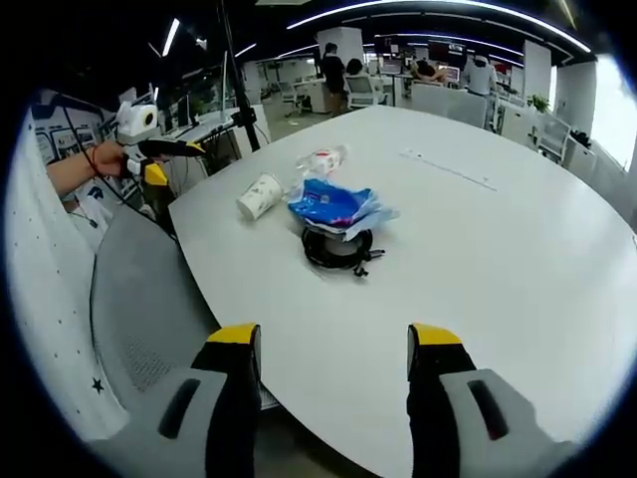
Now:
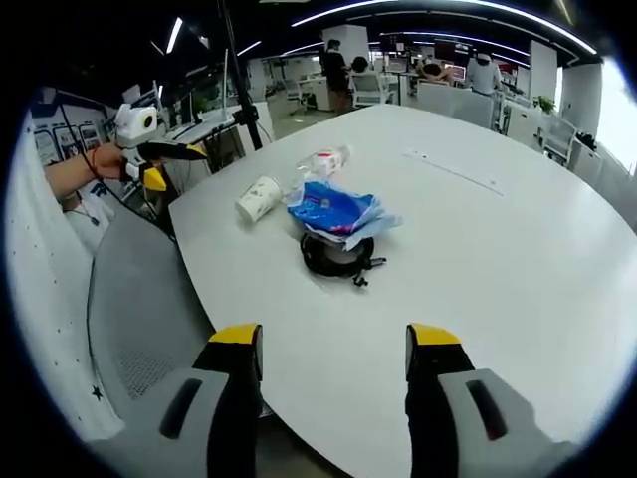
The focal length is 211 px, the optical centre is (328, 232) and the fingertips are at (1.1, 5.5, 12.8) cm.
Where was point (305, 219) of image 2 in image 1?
[305, 214]
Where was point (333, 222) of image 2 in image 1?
[333, 216]
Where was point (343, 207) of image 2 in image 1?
[342, 202]
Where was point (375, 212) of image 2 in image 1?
[372, 205]
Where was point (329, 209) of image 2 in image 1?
[329, 204]
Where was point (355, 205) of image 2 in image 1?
[354, 199]
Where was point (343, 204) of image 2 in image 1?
[342, 199]
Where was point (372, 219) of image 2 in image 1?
[370, 212]
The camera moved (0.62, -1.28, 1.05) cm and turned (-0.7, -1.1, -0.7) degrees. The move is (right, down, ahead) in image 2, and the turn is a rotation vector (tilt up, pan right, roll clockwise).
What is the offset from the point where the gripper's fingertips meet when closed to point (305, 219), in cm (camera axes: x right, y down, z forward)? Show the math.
Match in image 1: (305, 214)
Lens distortion: small
Without the rotation = (305, 214) rotated by (0.7, 1.1, 0.7) degrees = (309, 211)
Parallax in y = 211 - 219 = -8 px, too small to triangulate
Depth ≈ 31.5 cm
Right of the camera ≈ -3.6 cm
Down from the camera ≈ -2.0 cm
Offset = (right, down, depth) - fingertips = (-3.6, -2.0, 31.5) - (1.1, 5.5, 12.8) = (-4.7, -7.5, 18.7) cm
Between the fingers? no
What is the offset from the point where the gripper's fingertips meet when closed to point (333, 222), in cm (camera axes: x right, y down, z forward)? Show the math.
Match in image 1: (333, 216)
Lens distortion: small
Without the rotation = (333, 216) rotated by (0.7, 1.1, 0.7) degrees = (337, 213)
Parallax in y = 213 - 222 = -9 px, too small to triangulate
Depth ≈ 29.8 cm
Right of the camera = (x - centre x) × depth / focal length = (333 - 328) × 29.8 / 211 = 0.7 cm
Down from the camera = (y - centre y) × depth / focal length = (222 - 232) × 29.8 / 211 = -1.4 cm
Offset = (right, down, depth) - fingertips = (0.7, -1.4, 29.8) - (1.1, 5.5, 12.8) = (-0.4, -6.9, 17.0) cm
Between the fingers? no
